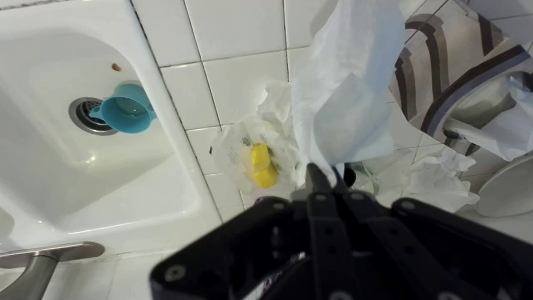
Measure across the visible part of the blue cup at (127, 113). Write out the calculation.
Actual size: about 9.4 cm
Edge pixels: (111, 96), (144, 130)
Size in the image = sqrt((144 - 111)^2 + (130 - 96)^2) = 47 px
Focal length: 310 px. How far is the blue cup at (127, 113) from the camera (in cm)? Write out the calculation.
Distance = focal length * actual size / size in the image = 310 * 9.4 / 47 = 62.0 cm
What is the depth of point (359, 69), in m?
0.168
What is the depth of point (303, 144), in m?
0.172
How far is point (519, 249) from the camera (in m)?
0.095
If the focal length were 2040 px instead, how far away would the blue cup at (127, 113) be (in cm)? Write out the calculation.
Distance = focal length * actual size / size in the image = 2040 * 9.4 / 47 = 408.0 cm
